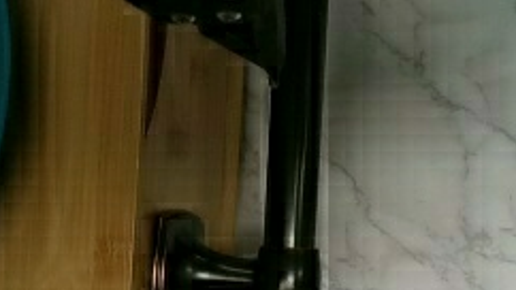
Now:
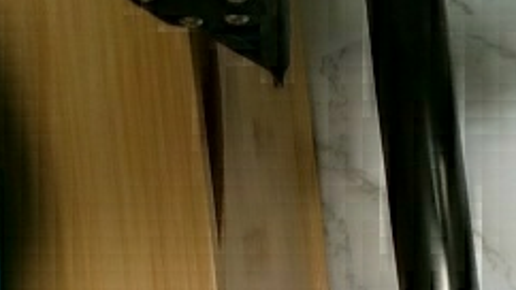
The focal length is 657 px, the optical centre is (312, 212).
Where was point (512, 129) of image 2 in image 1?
[388, 105]
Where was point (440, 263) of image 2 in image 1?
[294, 168]
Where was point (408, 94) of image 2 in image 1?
[291, 56]
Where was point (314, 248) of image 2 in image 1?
[229, 165]
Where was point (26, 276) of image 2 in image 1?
[22, 122]
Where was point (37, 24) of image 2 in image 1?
out of view
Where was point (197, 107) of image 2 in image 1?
[146, 34]
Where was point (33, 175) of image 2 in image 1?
[36, 60]
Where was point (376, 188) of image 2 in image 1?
hidden
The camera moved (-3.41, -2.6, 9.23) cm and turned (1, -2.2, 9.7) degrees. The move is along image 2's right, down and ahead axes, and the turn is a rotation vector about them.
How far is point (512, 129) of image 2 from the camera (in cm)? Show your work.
In image 1: (388, 105)
Lens distortion: small
Without the rotation = (388, 105) rotated by (-1, 2.2, -9.7) degrees = (395, 103)
Shift in x = 395 - 512 = -117 px
Pixels from centre = 395 - 312 = 83 px
Depth = (focal length * move right - pixels from centre * move ahead) / shift = (657 * (-3.41) - 83 * 9.23) / (-117) = (-2240.37 - 766.09) / (-117) = -3006.46 / (-117) = 25.7 cm
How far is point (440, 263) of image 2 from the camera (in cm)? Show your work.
In image 1: (294, 168)
Lens distortion: small
Without the rotation = (294, 168) rotated by (-1, 2.2, -9.7) degrees = (313, 181)
Shift in x = 313 - 440 = -127 px
Pixels from centre = 313 - 312 = 1 px
Depth = (focal length * move right - pixels from centre * move ahead) / shift = (657 * (-3.41) - 1 * 9.23) / (-127) = (-2240.37 - 9.23) / (-127) = -2249.6 / (-127) = 17.7 cm
